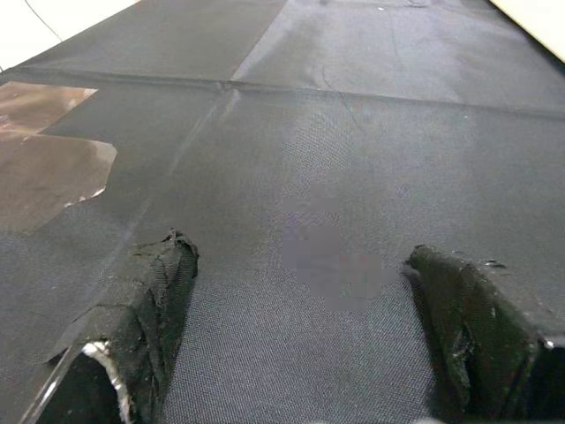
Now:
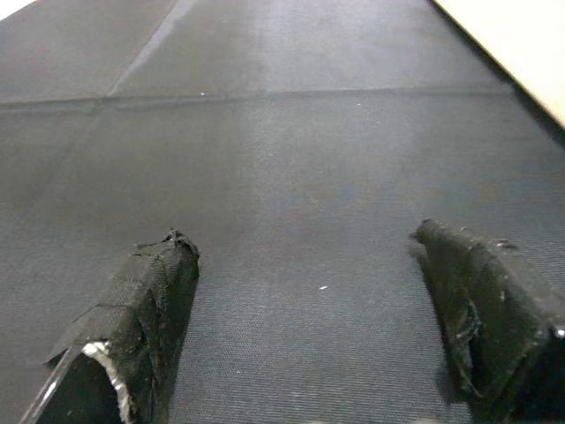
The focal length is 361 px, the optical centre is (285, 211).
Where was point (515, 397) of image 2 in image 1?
on the gripper
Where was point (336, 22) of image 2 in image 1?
[431, 45]
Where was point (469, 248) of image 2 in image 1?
on the gripper
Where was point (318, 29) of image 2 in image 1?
[414, 49]
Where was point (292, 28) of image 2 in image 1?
[390, 45]
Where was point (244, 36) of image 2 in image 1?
[345, 47]
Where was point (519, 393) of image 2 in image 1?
on the gripper
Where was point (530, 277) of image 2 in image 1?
on the gripper
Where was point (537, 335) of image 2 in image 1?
on the gripper
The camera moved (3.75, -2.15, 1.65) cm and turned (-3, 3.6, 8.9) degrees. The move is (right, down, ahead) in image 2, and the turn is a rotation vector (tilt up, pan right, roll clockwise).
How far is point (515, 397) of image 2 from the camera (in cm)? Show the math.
In image 1: it moves with the camera, so can't triangulate
Depth by eye ≈ 6.2 cm
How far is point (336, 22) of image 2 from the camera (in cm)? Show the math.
In image 1: (431, 45)
Lens distortion: small
With the camera's turn undone = (431, 45) rotated by (3, -3.6, -8.9) degrees = (380, 6)
Shift in x = 380 - 336 = 44 px
Pixels from centre = 380 - 285 = 95 px
Depth = (focal length · move right - pixels from centre · move ahead) / shift = (361 · 3.75 - 95 · 1.65) / 44 = (1353.75 - 156.75) / 44 = 1197 / 44 = 27.2 cm
